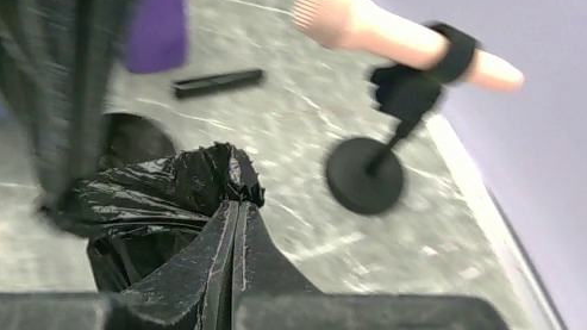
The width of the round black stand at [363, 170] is 4.1 inches.
